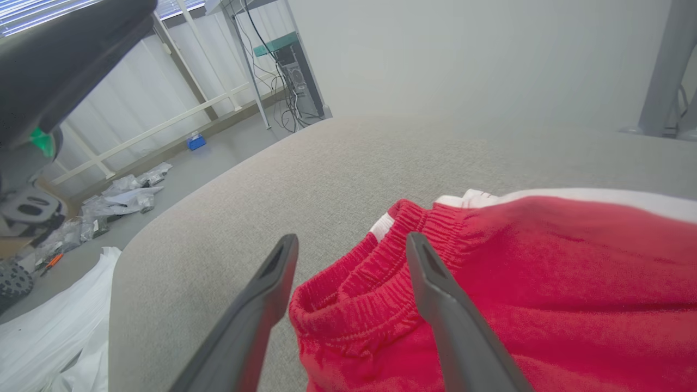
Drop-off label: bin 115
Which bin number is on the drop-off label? The drop-off label says bin 115.
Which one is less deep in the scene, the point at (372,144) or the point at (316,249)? It's the point at (316,249).
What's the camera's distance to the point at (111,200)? 160.8 cm.
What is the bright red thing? A piece of fabric, likely clothing
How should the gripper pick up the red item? Pinch a raised fold, then lift gently
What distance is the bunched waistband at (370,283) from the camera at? About 13.1 cm.
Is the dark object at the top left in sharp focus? No, it looks soft and blurry.
